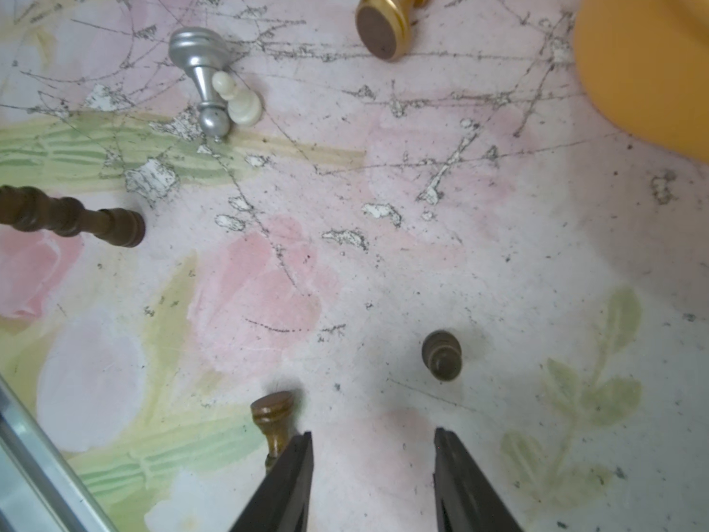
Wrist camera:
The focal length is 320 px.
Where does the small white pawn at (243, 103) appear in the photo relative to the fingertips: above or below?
above

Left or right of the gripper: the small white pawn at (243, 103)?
left

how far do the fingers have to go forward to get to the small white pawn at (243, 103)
around 99 mm

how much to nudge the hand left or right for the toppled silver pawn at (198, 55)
74 mm to the left

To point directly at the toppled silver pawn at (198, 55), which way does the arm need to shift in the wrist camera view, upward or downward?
up

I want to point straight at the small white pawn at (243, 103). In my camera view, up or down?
up

